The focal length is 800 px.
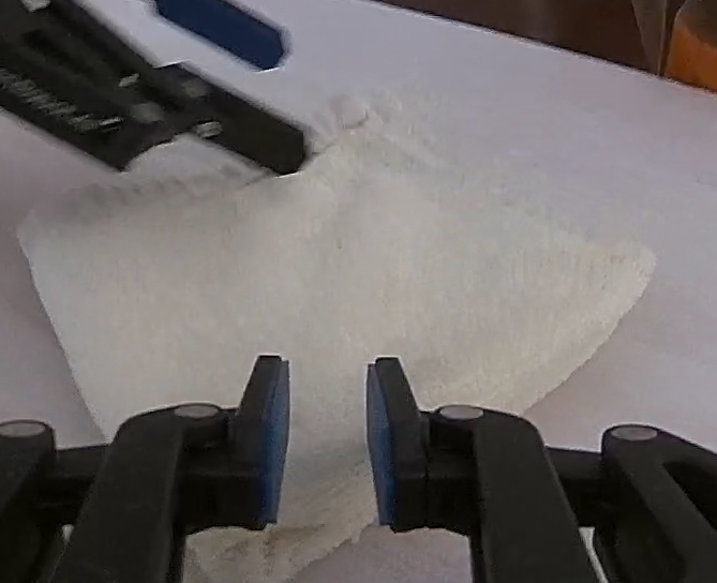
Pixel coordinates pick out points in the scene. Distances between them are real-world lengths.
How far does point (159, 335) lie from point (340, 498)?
0.071 m

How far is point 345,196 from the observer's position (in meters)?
0.253

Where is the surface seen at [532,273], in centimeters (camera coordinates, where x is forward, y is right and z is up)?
(21.2, 4.7, 0.4)

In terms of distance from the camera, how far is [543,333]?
0.192 metres

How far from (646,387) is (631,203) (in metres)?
0.094

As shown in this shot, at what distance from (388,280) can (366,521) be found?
0.076 metres

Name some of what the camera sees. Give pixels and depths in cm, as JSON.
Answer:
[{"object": "towel", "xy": [352, 280], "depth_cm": 21.8}]

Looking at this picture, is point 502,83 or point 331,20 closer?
point 502,83

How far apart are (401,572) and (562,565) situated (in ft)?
0.340

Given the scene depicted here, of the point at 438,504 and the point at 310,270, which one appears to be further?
the point at 310,270

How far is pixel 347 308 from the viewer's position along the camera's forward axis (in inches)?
8.07

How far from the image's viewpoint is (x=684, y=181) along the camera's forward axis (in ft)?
0.954

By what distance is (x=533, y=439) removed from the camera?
0.092 metres

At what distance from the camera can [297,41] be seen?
39.5 cm

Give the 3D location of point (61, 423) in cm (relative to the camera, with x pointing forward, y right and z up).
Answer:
(20.4, -8.0, -3.7)

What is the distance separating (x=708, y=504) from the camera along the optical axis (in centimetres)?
7.9

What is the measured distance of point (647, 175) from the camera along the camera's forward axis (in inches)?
11.61

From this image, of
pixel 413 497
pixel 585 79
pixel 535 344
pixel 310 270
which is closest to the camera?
pixel 413 497
